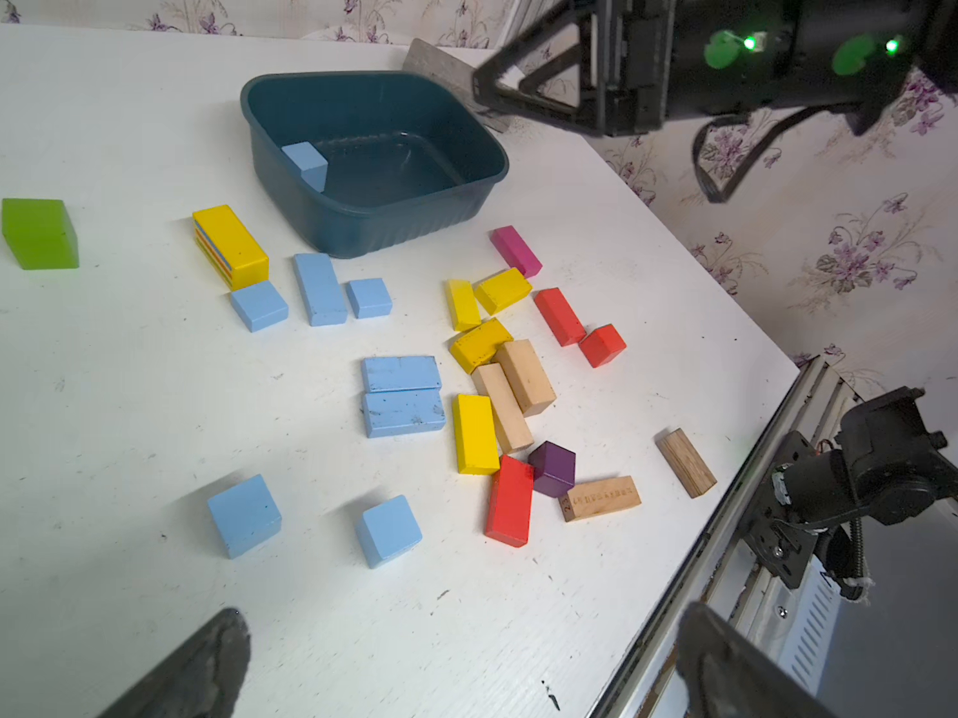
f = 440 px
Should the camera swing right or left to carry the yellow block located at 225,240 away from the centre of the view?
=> right
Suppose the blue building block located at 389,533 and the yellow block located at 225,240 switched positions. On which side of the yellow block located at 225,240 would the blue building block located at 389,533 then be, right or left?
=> left
